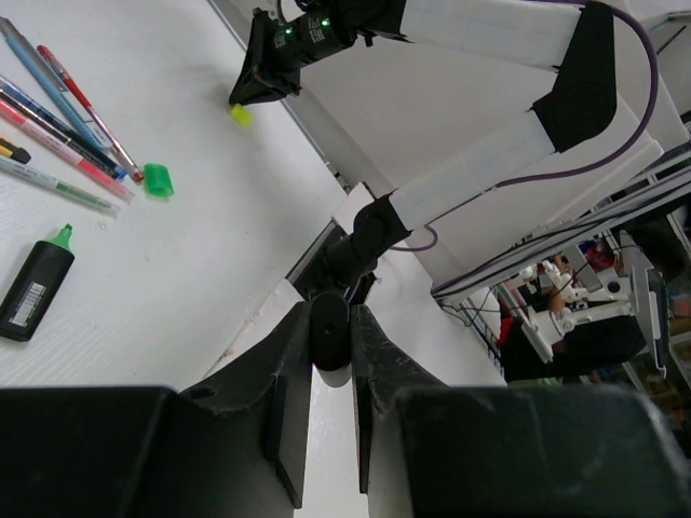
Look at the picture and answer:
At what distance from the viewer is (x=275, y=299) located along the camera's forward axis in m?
0.516

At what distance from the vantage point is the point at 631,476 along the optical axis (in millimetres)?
30

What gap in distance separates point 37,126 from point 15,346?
19.3 centimetres

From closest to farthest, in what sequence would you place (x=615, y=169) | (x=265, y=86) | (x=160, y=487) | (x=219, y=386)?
1. (x=160, y=487)
2. (x=219, y=386)
3. (x=265, y=86)
4. (x=615, y=169)

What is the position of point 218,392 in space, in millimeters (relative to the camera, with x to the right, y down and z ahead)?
(-23, 22, 74)

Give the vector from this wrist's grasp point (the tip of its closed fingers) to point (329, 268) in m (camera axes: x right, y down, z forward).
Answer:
(-0.021, -0.012, 0.453)

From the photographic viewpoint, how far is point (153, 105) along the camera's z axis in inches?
19.45

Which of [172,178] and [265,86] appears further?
[265,86]

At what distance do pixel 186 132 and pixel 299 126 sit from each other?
32.6 cm

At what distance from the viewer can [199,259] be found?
0.448 m

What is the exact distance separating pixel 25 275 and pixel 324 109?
0.654 metres

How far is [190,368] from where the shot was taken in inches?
15.07

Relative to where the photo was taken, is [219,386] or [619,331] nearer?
[219,386]

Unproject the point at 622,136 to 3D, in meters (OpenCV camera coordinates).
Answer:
(0.473, -0.222, 0.721)

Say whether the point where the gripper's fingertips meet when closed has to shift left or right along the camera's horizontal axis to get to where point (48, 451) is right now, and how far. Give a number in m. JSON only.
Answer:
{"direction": "left", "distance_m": 0.017}

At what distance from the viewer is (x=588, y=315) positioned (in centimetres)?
139.1

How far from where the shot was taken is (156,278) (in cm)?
39.5

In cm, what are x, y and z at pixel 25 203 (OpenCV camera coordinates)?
(-25.4, -4.8, 32.9)

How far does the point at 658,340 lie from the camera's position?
676 mm

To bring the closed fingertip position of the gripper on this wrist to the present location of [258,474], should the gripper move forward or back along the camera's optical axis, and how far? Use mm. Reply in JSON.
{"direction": "back", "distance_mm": 86}

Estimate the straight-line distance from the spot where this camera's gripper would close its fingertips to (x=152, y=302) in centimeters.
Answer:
28.8

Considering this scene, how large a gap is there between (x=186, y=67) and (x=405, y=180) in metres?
0.459

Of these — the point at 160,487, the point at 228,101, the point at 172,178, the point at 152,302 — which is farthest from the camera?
the point at 228,101

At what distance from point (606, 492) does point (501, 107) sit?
84.9 centimetres

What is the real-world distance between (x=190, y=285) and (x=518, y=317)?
3.023 ft

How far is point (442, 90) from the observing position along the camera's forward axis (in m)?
0.783

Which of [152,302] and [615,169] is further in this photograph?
[615,169]
